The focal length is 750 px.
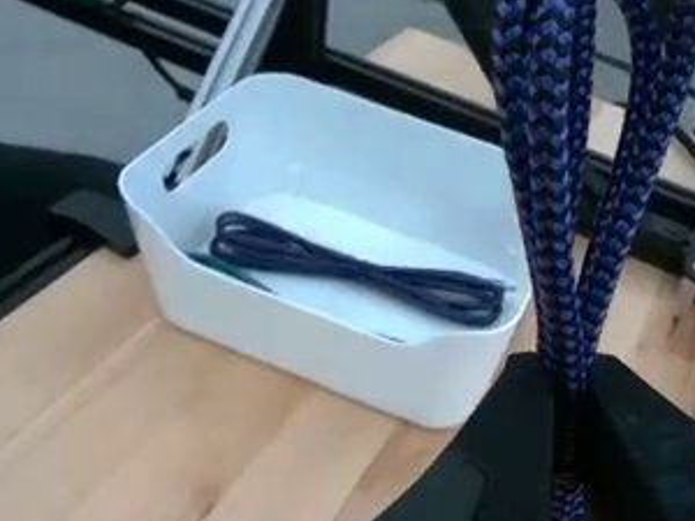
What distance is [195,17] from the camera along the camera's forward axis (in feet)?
2.03

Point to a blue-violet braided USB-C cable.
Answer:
(575, 109)

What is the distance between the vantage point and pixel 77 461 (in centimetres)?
35.1

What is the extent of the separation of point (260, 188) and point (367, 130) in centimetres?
7.6

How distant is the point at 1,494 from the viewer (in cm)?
33.9

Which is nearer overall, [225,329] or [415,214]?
[225,329]

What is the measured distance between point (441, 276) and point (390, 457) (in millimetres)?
114

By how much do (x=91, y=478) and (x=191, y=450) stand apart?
0.133ft

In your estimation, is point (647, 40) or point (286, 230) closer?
point (647, 40)

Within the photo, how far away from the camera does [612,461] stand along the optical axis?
2.99 inches

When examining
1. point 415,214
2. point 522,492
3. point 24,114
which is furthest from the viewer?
point 24,114

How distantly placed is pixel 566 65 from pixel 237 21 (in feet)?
1.46

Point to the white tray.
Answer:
(223,181)

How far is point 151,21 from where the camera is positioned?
23.79 inches

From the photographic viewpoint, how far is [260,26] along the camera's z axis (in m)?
0.49

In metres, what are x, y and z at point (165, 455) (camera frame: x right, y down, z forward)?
(-0.078, 0.086, 0.355)

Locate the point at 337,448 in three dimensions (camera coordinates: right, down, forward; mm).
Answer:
(-3, 88, 359)

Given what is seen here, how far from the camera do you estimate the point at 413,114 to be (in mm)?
564

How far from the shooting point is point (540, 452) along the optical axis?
0.07m
